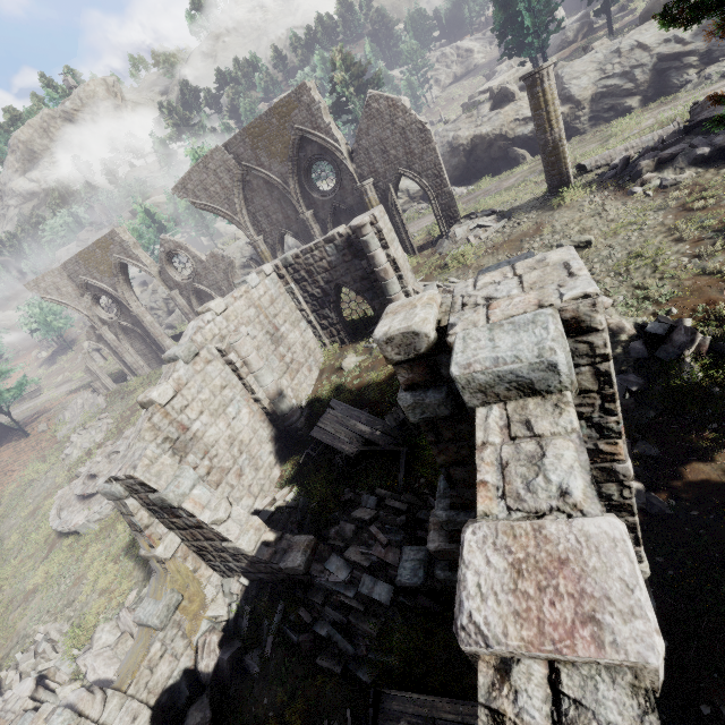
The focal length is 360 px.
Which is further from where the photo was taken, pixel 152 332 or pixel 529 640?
pixel 152 332

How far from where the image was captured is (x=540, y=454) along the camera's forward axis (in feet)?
7.11

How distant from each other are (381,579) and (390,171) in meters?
17.5

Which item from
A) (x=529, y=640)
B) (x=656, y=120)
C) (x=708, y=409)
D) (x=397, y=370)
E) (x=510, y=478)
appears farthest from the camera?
(x=656, y=120)

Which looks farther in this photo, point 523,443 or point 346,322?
point 346,322

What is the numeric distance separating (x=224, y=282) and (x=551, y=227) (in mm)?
19628

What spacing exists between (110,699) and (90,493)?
12.9 m

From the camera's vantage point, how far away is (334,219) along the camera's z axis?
20.7 m

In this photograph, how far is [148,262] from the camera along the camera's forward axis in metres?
25.0

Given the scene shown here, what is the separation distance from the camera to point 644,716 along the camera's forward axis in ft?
4.15

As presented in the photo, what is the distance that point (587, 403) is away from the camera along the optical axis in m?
3.50

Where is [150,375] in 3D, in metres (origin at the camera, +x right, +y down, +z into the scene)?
(-16.85, 1.03, 28.75)

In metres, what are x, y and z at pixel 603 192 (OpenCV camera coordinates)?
(9.46, -6.70, 14.25)

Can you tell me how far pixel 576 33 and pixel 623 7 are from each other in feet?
25.7

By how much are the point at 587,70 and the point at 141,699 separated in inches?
1435

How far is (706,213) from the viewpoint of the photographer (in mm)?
10703

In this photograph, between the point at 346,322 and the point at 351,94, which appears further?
the point at 351,94

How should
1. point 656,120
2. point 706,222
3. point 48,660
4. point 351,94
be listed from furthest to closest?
point 351,94 → point 656,120 → point 48,660 → point 706,222

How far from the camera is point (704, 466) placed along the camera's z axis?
21.8 feet

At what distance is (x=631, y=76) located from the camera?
22156mm

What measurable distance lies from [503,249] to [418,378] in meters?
13.2

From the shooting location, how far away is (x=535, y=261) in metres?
3.93

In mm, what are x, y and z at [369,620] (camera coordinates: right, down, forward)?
(154, 5374, 7559)
